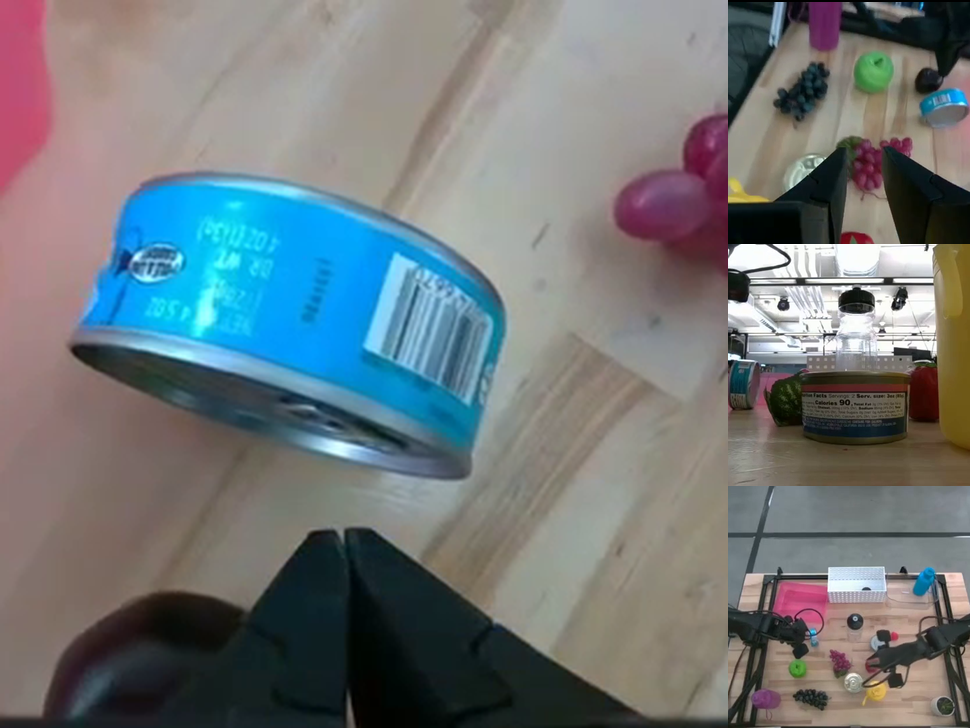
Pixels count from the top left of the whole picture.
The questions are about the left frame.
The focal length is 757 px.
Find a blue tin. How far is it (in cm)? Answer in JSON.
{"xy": [294, 326], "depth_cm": 11.8}
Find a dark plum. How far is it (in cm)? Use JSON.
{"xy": [135, 656], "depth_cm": 15.6}
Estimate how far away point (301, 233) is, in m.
0.120
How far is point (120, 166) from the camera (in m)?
0.204
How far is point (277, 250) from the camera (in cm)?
11.9
